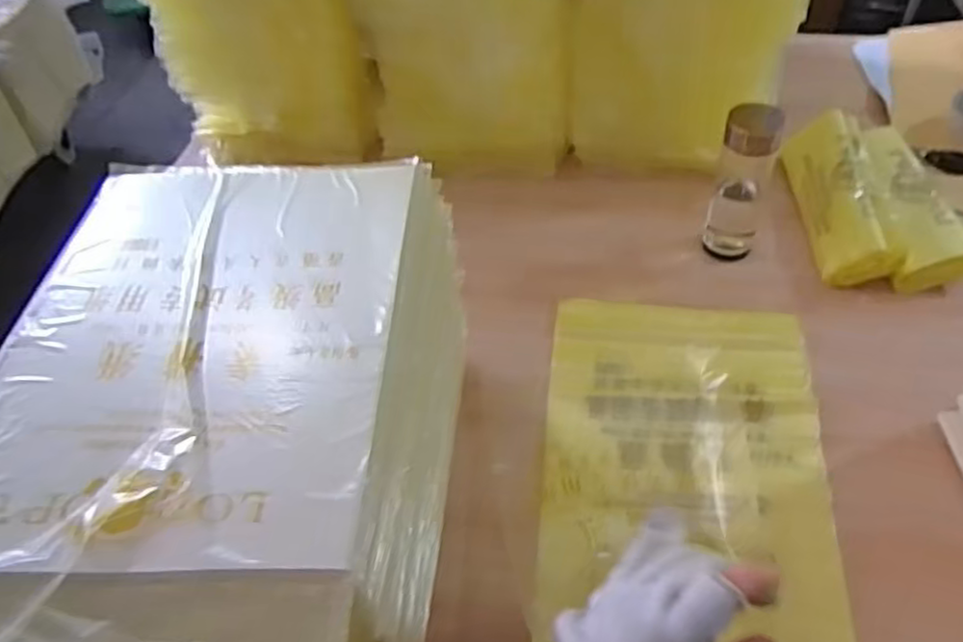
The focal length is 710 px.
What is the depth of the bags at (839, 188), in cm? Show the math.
Edge pixels: (812, 120), (864, 284)
Actual size ≈ 23.3 cm
Apparent size = √((864 − 812)² + (284 − 120)²) = 172 px
Distance = focal length × actual size / apparent size = 710 × 23.3 / 172 = 96.2 cm
